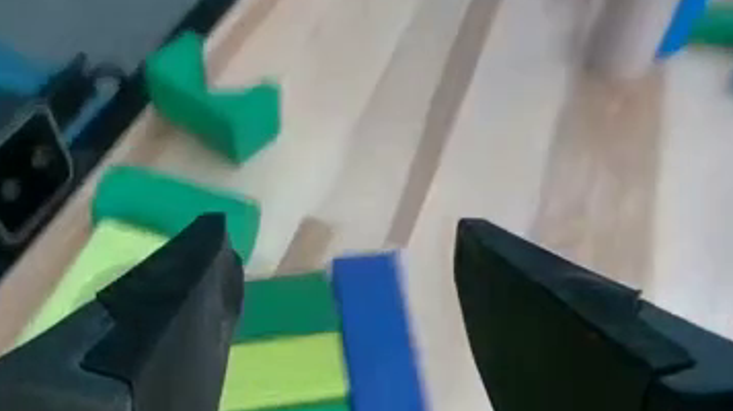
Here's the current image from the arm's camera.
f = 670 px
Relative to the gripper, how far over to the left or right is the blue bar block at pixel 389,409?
right 2.1 centimeters
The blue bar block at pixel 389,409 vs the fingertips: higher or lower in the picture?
lower
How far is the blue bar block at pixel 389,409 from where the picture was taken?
about 20.7 centimeters
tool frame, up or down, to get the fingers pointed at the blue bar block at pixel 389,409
down
